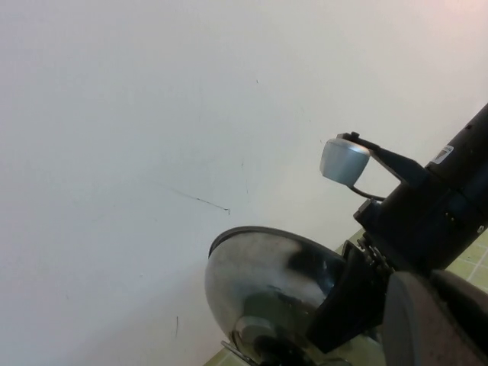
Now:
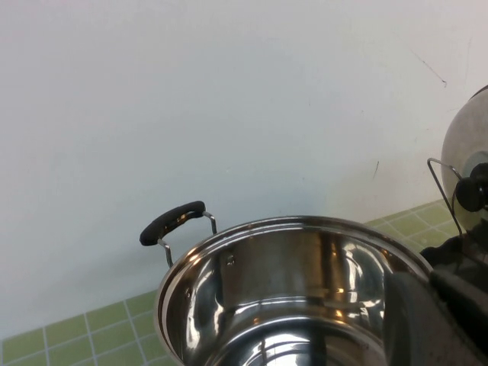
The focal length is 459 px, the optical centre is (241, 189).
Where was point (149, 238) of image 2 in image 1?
out of view
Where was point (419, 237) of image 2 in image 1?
out of view
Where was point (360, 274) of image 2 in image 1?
out of view
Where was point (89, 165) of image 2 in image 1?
out of view
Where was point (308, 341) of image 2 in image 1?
out of view
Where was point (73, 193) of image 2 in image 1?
out of view
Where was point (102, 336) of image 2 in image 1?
out of view
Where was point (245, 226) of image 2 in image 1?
out of view
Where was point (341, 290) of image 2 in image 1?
out of view
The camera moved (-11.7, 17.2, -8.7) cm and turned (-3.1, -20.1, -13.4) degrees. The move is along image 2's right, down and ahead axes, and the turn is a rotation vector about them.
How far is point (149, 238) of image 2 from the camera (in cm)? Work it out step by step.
Match in image 1: out of view, so can't triangulate
Estimated depth ≈ 46.5 cm
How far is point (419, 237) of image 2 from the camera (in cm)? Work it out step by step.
Match in image 1: out of view, so can't triangulate
Estimated depth ≈ 68.4 cm
